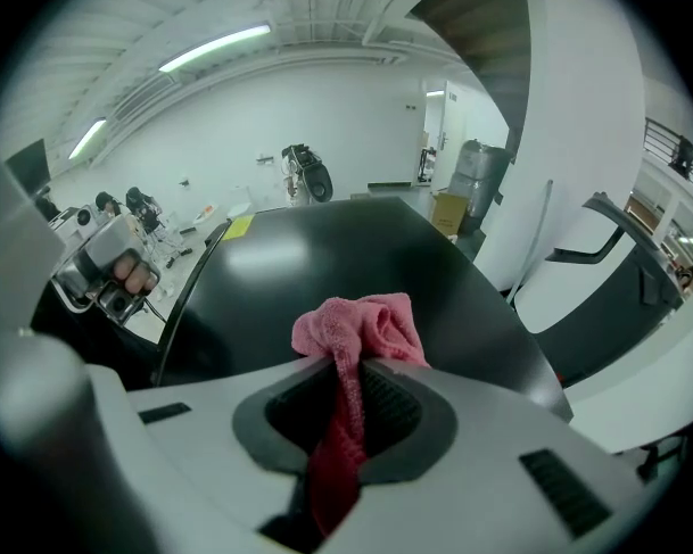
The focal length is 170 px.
How far back from the lens is point (345, 336)? Use m. -> Depth: 0.10 m.
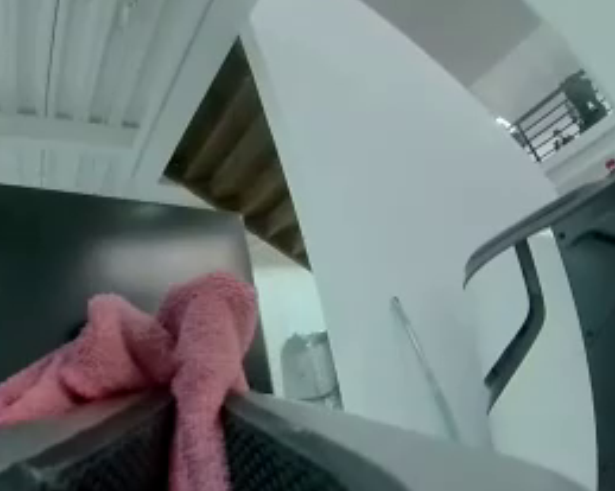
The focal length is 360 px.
How far back from the lens is point (390, 41)? Use m. -> Depth: 2.70 m.
